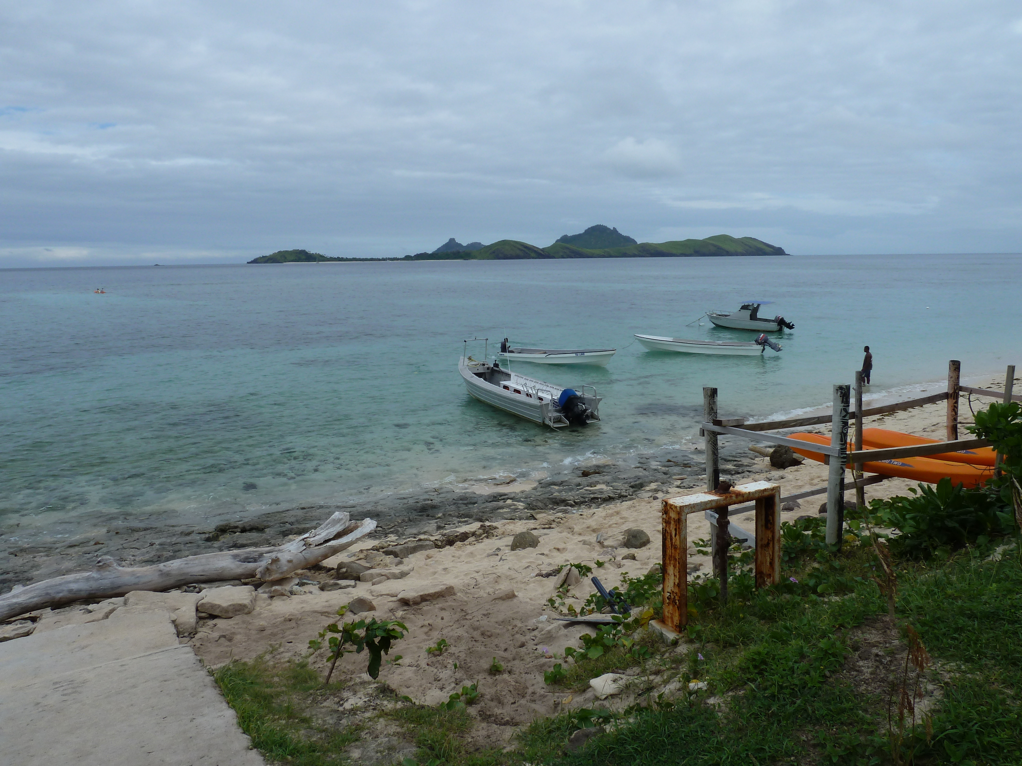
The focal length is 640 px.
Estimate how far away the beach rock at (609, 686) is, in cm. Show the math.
Endpoints: (593, 690), (629, 677)
Real span ~ 29.2 cm
Span in pixels = sqrt((629 - 593)**2 + (690 - 677)**2) = 38 px
Depth = focal length * real span / span in pixels = 640 * 29.2 / 38 = 491.8 cm
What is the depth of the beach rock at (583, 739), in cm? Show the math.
Endpoints: (567, 750), (598, 726)
Real span ~ 26.6 cm
Span in pixels = sqrt((598 - 567)**2 + (750 - 726)**2) = 39 px
Depth = focal length * real span / span in pixels = 640 * 26.6 / 39 = 436.5 cm
